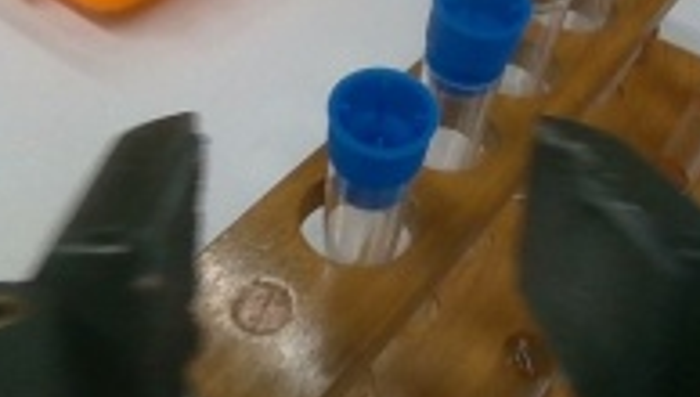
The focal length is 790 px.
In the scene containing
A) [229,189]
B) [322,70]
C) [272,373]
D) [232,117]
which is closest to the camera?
[272,373]

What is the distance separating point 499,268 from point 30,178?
0.16 meters

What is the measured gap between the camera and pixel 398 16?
0.33 m

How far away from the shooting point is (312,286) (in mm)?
139

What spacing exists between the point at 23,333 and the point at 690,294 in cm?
5.7

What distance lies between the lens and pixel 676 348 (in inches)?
2.91

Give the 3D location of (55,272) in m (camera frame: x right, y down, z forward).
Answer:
(-0.027, 0.007, 0.071)

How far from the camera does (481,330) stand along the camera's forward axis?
0.22 meters

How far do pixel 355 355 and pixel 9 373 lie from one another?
77mm

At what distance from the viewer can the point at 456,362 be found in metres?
0.21

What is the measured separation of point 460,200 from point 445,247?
0.01 meters

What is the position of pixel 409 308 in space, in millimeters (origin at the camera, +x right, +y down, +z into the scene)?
(10, 19, 141)

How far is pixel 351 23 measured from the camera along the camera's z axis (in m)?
0.33

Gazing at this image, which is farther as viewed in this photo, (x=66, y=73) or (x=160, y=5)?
(x=160, y=5)

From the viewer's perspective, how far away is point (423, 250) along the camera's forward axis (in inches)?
5.73

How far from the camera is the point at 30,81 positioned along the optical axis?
29.0 centimetres

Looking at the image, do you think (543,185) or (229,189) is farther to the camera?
(229,189)
